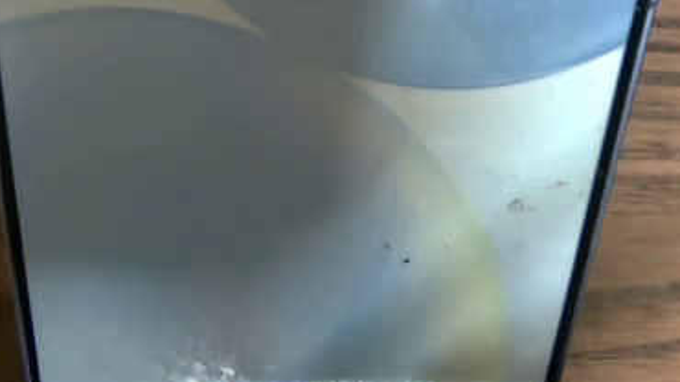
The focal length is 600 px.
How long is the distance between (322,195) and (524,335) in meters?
0.034

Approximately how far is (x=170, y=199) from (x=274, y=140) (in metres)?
0.015

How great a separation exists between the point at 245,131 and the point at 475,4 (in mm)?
29

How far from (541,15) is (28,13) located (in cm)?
5.6

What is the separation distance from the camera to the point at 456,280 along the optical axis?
0.256 feet

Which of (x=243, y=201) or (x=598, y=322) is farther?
(x=598, y=322)

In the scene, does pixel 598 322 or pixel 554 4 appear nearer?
pixel 554 4

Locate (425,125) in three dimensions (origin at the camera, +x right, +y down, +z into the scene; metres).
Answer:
(0.010, -0.008, 0.072)

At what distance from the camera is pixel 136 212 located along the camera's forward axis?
7.1cm

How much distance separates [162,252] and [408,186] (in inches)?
1.24

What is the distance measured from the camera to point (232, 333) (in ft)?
0.253

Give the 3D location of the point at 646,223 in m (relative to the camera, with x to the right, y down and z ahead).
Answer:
(0.044, 0.005, 0.090)

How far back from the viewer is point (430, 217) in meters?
0.075

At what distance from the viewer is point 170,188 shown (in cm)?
7.1

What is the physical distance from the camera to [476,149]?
73 millimetres

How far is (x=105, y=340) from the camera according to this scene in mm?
76

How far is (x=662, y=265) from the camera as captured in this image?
0.304 ft

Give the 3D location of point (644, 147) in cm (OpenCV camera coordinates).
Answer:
(4.2, -0.6, 8.7)

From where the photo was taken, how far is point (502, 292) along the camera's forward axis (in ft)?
0.261
